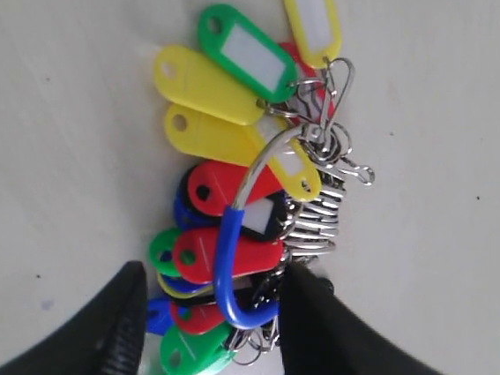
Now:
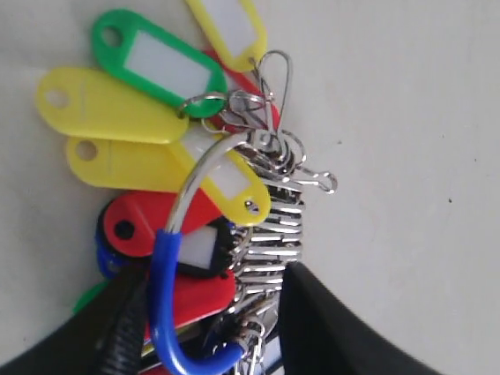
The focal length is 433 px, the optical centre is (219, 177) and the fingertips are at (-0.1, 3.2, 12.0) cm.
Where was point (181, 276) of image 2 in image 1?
[242, 235]
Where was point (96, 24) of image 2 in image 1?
[203, 13]
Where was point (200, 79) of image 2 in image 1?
[277, 71]
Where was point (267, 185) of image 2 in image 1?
[318, 170]
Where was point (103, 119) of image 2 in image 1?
[200, 93]
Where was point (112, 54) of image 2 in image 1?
[213, 39]
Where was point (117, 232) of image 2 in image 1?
[198, 193]
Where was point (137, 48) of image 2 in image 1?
[232, 37]
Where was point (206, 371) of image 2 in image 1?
[250, 321]
